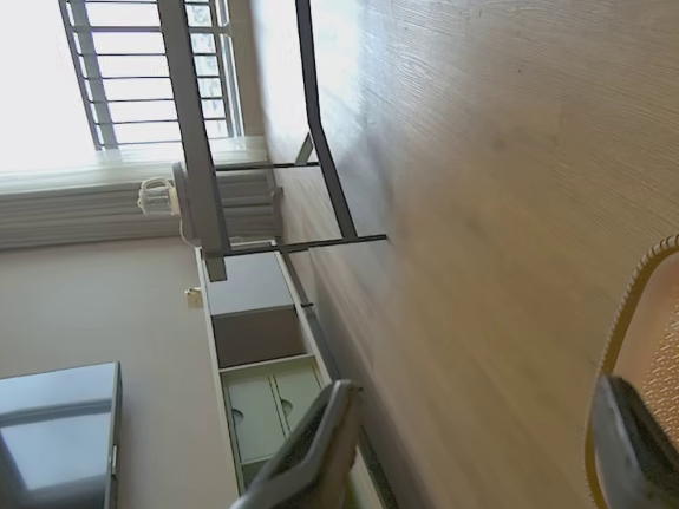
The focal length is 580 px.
pixel 431,62 depth value: 1.13 metres
farther from viewpoint pixel 250,99 vs pixel 189,357: pixel 250,99
which nearer pixel 87,274 vs pixel 63,428: pixel 63,428
front-most of pixel 516,352, pixel 206,178: pixel 516,352
est. distance pixel 250,99 to pixel 206,178: 2.22 metres
Euclidean pixel 189,357–pixel 516,352: 1.99 metres
est. distance pixel 63,428 to pixel 431,62: 1.88 metres
